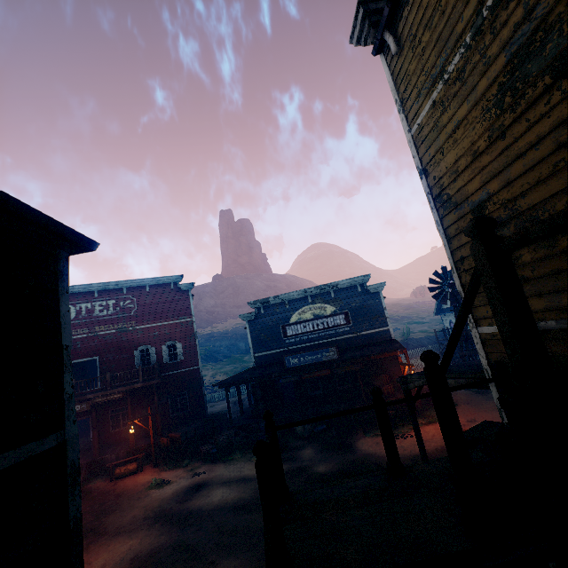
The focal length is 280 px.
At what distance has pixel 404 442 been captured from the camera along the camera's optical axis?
42.8 feet

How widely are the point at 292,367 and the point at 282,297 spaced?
17.0ft

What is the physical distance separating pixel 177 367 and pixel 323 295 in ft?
42.8

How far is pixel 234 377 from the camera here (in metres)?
19.2

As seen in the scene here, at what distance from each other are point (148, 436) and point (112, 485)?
4762 mm

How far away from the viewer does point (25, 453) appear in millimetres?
2367

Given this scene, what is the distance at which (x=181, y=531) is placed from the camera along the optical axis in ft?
32.0

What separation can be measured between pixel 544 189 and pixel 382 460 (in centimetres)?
1197

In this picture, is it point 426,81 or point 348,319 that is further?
point 348,319

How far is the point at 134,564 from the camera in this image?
27.9 feet

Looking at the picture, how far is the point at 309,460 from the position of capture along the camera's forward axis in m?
13.2

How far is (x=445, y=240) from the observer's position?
17.5 ft

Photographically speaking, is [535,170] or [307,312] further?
[307,312]

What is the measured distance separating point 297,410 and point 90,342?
1618cm

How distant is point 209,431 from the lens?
1802 cm

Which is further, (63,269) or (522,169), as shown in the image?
(522,169)

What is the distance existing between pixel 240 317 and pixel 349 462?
1192cm

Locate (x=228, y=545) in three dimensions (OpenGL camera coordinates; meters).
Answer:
(-1.66, -7.84, -8.52)

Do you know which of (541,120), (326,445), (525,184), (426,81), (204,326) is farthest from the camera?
(204,326)

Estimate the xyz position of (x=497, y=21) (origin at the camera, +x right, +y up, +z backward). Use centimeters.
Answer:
(263, 324, -350)

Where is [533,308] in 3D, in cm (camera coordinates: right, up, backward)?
(333, -33, -379)

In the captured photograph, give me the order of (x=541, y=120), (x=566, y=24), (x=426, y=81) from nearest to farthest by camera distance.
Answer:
1. (x=566, y=24)
2. (x=541, y=120)
3. (x=426, y=81)

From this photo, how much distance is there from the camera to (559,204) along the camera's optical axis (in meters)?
3.21
